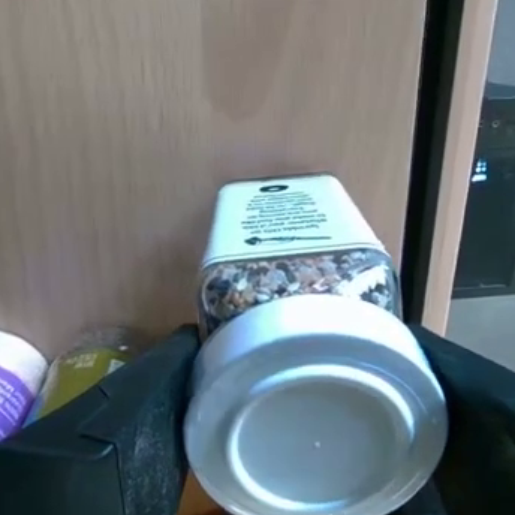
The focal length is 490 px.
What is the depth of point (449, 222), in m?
0.219
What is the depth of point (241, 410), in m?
0.077
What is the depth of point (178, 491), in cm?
8.4
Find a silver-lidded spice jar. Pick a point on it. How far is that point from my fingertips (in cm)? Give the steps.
Where the fingertips would meet: pixel (305, 343), depth: about 10.9 cm
Silver-lidded spice jar: pixel (316, 418), depth: about 7.9 cm
Forward = object depth - fingertip depth = 7.9 - 10.9 = -3.0 cm
Right of the fingertips: about -0.1 cm
Down from the fingertips: about 0.7 cm
Distance = sqrt(forward^2 + right^2 + down^2) = sqrt((-3.0)^2 + (-0.1)^2 + 0.7^2) = 3.1 cm
